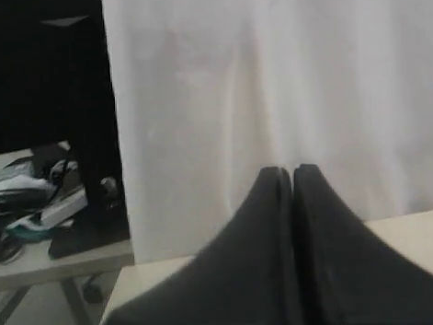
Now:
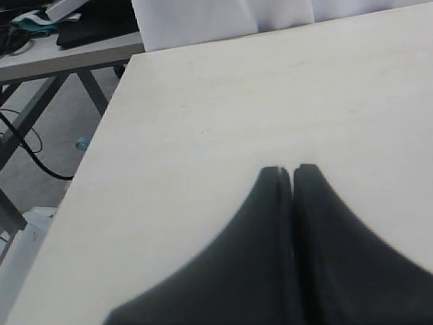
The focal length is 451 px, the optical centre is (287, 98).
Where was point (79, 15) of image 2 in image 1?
[72, 221]
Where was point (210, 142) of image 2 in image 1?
out of view
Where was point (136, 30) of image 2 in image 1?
[127, 238]
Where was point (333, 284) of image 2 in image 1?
on the gripper
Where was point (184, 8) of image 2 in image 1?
[177, 223]
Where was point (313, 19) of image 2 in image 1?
hidden
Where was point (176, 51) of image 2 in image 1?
[165, 263]
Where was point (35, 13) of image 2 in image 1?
[29, 218]
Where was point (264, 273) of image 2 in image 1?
on the gripper
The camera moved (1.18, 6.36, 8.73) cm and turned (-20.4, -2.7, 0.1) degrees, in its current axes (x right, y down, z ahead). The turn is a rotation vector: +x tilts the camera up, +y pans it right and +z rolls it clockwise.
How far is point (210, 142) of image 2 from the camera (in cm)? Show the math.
In image 1: out of view, so can't triangulate
Depth by eye ~ 46.8 cm
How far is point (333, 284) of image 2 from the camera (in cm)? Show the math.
In image 1: it moves with the camera, so can't triangulate
Depth by eye ~ 6.3 cm
